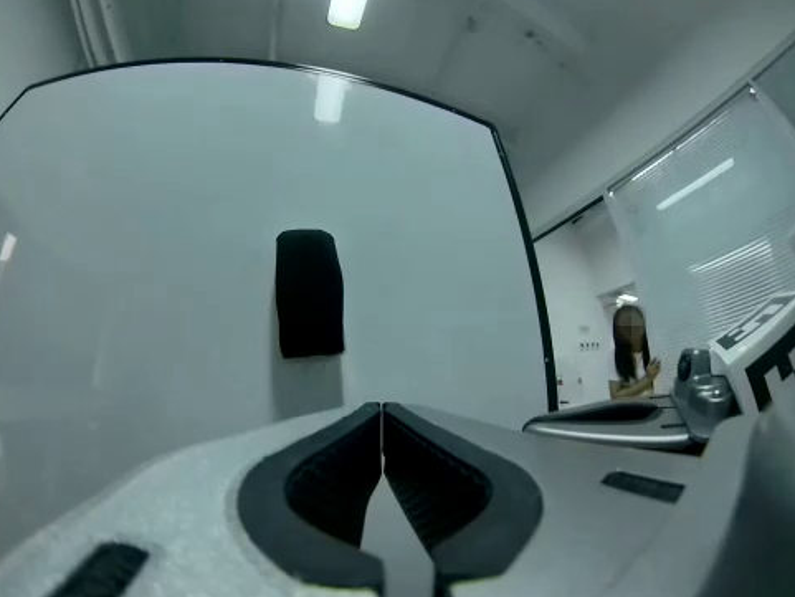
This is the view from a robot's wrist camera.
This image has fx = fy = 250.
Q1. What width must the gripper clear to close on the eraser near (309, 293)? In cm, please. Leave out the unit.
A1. 5.7

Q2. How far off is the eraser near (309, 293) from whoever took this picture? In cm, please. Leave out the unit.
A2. 20.0

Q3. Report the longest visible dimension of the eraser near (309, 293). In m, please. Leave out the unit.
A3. 0.109

